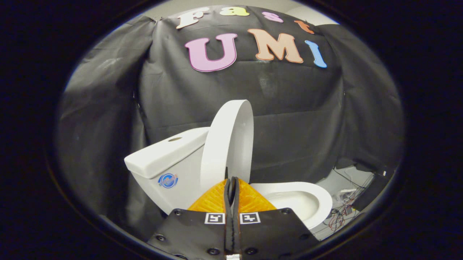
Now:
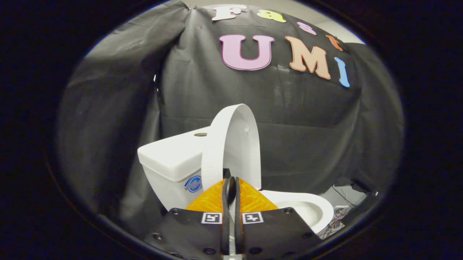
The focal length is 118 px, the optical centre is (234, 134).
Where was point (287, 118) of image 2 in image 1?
[264, 109]
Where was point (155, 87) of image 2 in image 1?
[136, 103]
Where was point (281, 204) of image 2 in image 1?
[277, 195]
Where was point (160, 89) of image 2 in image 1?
[140, 104]
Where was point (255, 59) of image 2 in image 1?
[221, 58]
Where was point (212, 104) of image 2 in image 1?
[189, 109]
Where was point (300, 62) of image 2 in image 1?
[266, 52]
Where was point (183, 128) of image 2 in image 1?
[168, 136]
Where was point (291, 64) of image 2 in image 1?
[257, 56]
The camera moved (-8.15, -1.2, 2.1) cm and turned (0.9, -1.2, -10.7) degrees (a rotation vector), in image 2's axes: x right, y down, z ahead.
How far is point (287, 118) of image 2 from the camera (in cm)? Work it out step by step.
Same point in image 1: (264, 109)
Lens distortion: too large to triangulate
Depth by eye ≈ 59.1 cm
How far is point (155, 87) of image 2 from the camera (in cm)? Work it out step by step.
Same point in image 1: (136, 103)
Lens distortion: too large to triangulate
Depth by eye ≈ 43.5 cm
